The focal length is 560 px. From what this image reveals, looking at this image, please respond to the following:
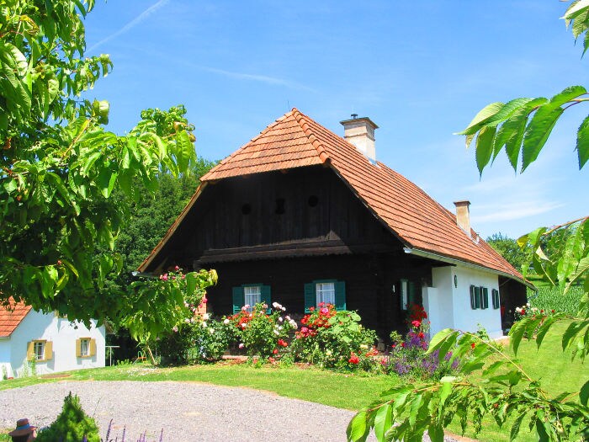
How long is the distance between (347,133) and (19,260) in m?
18.3

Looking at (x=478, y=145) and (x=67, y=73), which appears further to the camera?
(x=67, y=73)

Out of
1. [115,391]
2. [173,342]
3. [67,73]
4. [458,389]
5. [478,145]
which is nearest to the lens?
[478,145]

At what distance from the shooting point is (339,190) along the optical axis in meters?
15.5

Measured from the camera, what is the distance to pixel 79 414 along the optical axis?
613 cm

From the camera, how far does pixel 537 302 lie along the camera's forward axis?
35438 mm

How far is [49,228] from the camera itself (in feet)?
13.6

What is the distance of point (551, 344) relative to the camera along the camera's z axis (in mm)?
21562

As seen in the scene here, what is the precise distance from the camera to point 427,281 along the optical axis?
1717cm

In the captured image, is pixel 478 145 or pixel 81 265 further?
pixel 81 265

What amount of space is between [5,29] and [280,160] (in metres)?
12.0

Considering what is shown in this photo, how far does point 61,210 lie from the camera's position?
3.94m

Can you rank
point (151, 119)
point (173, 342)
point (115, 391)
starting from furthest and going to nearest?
point (173, 342) → point (115, 391) → point (151, 119)

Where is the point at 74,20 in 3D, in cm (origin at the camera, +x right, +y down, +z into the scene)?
(-187, -170, 479)

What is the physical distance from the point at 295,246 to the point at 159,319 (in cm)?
1172

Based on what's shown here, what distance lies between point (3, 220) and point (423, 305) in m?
14.2

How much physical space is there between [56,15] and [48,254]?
1.65 meters

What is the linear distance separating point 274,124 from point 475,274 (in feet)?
32.2

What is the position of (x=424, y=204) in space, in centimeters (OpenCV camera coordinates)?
(531, -69, 2305)

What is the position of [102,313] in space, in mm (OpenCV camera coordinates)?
(-1413, 680, 4148)

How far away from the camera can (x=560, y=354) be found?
709 inches

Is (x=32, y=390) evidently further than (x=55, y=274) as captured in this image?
Yes

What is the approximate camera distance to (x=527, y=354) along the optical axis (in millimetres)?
18359
